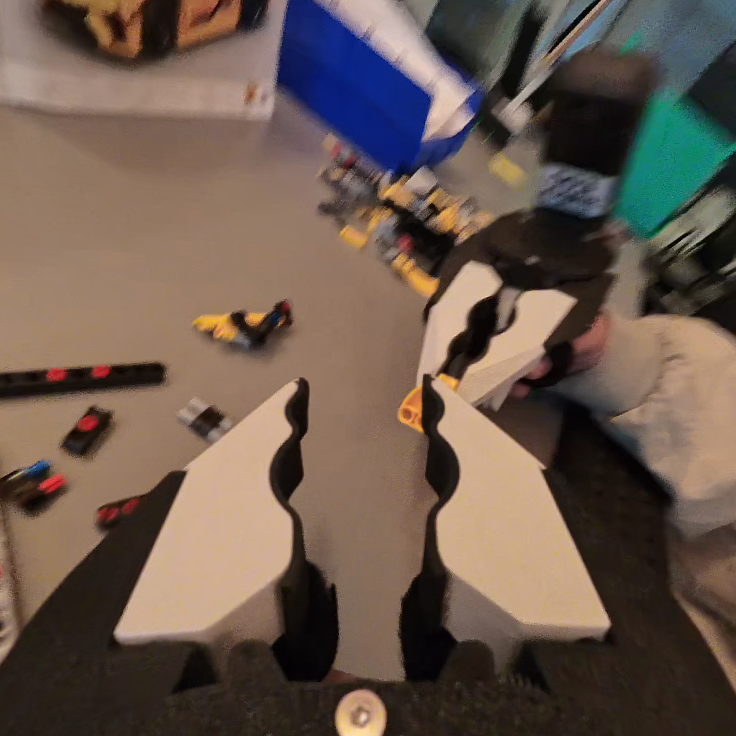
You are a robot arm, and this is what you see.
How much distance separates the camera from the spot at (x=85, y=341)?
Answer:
8.2 in
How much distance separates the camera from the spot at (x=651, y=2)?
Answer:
206.4 in
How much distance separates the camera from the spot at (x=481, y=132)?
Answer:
42.7 in
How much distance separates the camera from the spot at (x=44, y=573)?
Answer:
5.4 in
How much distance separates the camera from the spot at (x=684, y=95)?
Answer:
202.7 in
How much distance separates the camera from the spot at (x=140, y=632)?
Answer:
2.3 in
